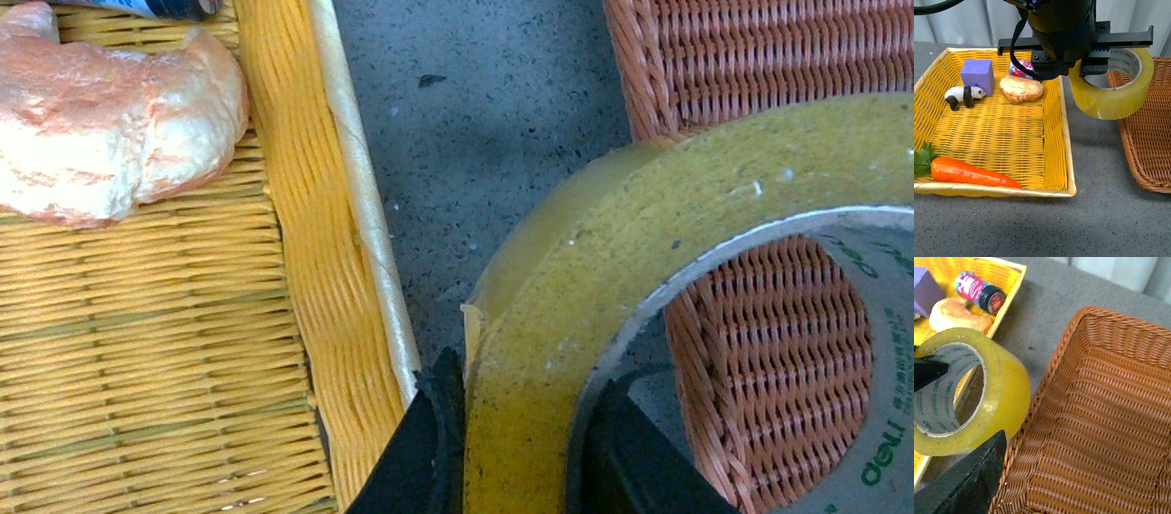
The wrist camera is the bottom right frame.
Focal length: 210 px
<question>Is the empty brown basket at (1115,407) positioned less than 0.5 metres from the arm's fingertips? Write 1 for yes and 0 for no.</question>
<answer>1</answer>
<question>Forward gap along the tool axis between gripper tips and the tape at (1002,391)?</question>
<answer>0.070 metres</answer>
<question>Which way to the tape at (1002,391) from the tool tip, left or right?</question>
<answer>left</answer>
